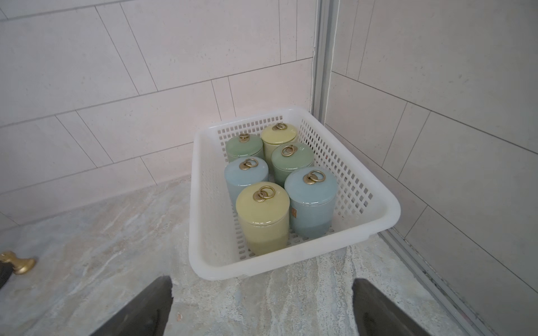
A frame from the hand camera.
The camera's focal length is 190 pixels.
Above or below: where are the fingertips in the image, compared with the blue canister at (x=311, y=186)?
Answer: below
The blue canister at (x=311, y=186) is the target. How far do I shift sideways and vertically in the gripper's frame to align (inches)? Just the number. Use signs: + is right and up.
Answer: 2.9, -2.1
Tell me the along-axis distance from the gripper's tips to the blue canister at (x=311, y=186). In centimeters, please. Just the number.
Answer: 18.7
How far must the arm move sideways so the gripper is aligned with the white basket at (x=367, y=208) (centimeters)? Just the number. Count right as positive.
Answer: 15.5
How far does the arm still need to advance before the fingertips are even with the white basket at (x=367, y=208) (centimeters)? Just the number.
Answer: 16.9
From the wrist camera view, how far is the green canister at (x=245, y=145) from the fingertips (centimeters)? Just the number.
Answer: 31.8
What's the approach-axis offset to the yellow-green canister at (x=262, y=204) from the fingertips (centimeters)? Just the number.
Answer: 16.3
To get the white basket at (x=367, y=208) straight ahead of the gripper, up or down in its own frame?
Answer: down
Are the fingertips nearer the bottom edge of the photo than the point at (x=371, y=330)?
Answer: no
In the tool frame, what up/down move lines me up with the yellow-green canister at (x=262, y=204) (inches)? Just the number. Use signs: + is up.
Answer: -2.7
